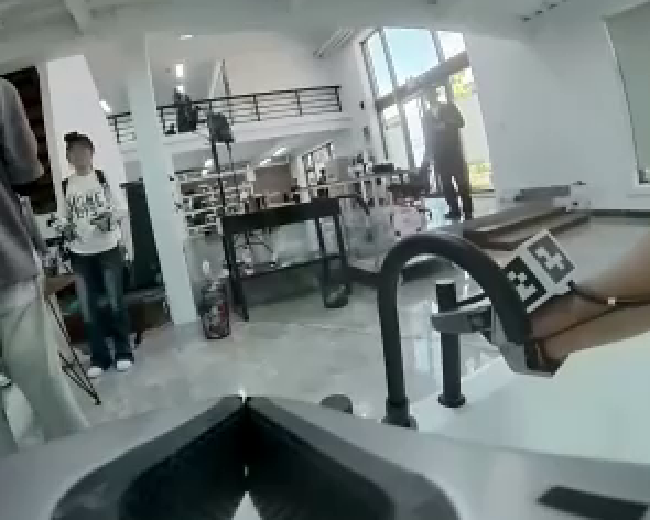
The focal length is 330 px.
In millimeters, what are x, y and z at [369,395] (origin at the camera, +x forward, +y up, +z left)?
(1557, -634, -222)

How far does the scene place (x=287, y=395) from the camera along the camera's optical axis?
5.240ft

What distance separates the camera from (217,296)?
8.475 feet

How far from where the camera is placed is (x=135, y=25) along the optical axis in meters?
2.19

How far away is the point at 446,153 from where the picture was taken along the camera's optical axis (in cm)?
399.1

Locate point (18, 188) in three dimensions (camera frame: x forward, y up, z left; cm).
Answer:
(69.8, 20.4, 88.5)

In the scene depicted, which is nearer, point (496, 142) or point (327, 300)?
point (327, 300)

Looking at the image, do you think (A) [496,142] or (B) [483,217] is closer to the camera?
(B) [483,217]

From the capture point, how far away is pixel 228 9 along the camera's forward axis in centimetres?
254.0

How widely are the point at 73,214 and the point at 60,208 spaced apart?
0.699 feet

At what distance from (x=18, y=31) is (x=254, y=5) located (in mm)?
2243

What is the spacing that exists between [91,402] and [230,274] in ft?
4.96

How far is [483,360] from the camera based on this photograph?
1711mm

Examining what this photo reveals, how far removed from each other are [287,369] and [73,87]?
3684 mm

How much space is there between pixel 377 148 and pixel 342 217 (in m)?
3.32

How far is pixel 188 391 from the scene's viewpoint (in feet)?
5.47

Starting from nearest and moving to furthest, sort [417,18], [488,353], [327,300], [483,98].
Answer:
[488,353], [327,300], [417,18], [483,98]

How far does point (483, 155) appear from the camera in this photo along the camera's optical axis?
5.91 m

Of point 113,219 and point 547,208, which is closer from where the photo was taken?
point 113,219

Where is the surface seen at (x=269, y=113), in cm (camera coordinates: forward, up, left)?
(562.8, 265.5, 91.3)

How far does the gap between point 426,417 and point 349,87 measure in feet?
21.26

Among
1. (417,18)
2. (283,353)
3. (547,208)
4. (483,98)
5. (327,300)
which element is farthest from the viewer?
(483,98)

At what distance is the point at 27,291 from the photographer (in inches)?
28.02
